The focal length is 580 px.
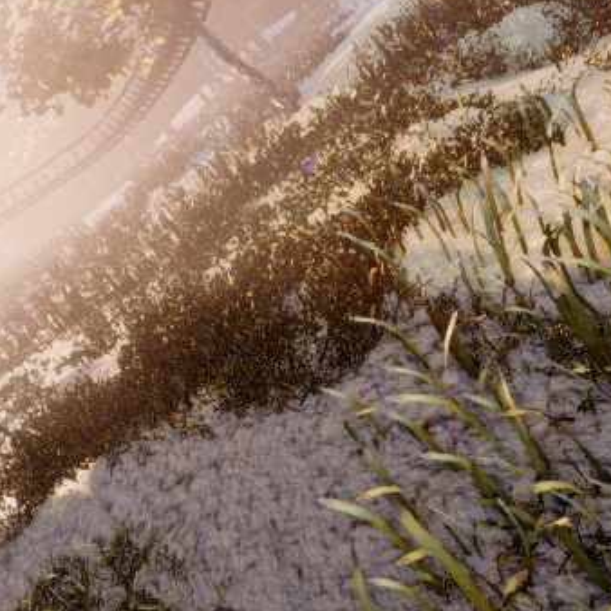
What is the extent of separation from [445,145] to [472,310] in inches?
234

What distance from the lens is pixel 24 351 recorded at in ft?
60.8

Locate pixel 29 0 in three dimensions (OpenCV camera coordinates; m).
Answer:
(-11.14, -12.40, 20.70)

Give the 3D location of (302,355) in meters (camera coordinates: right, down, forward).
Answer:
(-0.09, 0.59, 7.59)

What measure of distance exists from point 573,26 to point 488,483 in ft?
43.4

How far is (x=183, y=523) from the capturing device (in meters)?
6.57

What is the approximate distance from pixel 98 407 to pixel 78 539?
3.35m

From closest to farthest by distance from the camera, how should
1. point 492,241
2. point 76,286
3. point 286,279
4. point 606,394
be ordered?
1. point 606,394
2. point 492,241
3. point 286,279
4. point 76,286

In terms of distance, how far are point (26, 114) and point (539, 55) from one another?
73.0 ft

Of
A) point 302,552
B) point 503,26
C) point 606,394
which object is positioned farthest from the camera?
point 503,26

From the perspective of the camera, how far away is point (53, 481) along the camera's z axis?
9.11 meters

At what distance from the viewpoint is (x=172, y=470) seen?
25.0 ft

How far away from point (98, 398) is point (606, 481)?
8715mm

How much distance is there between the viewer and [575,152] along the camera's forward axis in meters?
9.89

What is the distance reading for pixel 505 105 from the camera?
12.6 metres

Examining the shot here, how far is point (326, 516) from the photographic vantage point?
5422 millimetres

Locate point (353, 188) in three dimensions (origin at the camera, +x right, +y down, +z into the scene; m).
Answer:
(0.98, -2.63, 12.99)

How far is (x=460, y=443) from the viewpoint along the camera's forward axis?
519cm

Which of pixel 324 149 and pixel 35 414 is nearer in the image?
pixel 35 414

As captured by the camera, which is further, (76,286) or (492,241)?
(76,286)

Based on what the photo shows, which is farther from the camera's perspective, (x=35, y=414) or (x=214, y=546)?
(x=35, y=414)

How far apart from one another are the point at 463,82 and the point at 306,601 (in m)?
12.7

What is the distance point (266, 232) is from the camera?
15.4 metres
